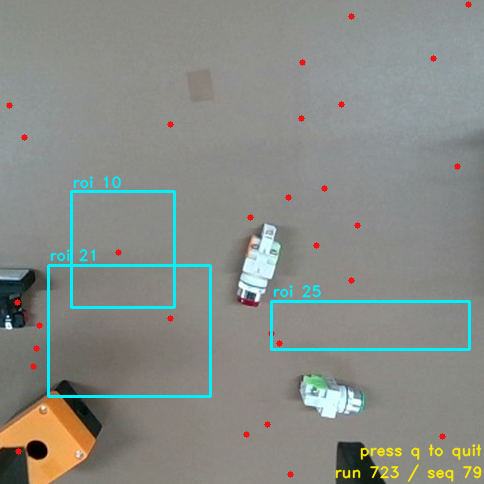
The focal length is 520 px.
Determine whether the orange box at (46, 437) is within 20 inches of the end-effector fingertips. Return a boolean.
true
